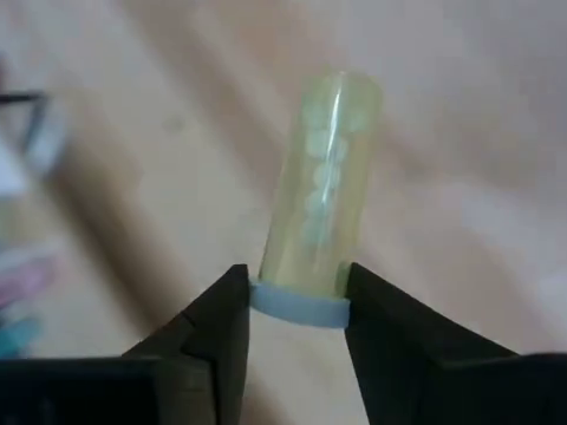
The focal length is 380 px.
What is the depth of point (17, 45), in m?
0.319
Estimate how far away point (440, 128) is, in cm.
15.4
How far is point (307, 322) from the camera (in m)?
0.089
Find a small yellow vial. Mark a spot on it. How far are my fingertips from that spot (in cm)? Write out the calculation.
Where the fingertips would meet: pixel (293, 283), depth: about 11.0 cm
Small yellow vial: pixel (299, 285), depth: about 9.3 cm
Forward = object depth - fingertip depth = 9.3 - 11.0 = -1.7 cm
Right of the fingertips: about 0.0 cm
Down from the fingertips: about -0.2 cm
Distance = sqrt(forward^2 + right^2 + down^2) = sqrt((-1.7)^2 + 0.0^2 + (-0.2)^2) = 1.7 cm
